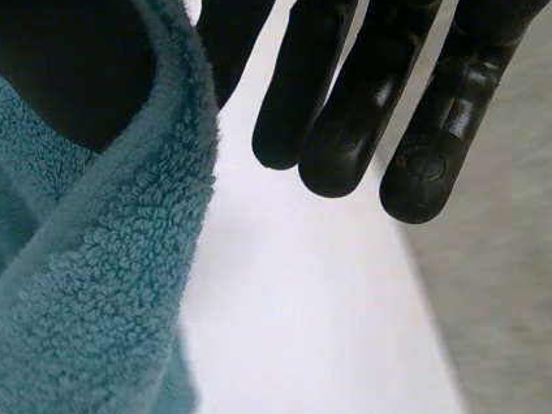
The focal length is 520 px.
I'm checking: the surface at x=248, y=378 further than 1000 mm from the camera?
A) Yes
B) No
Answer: B
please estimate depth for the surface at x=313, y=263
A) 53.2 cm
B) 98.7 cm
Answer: A
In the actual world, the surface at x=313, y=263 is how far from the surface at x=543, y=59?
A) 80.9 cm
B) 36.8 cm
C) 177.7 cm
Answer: B
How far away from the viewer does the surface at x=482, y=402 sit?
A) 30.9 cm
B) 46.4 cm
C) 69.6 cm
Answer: C
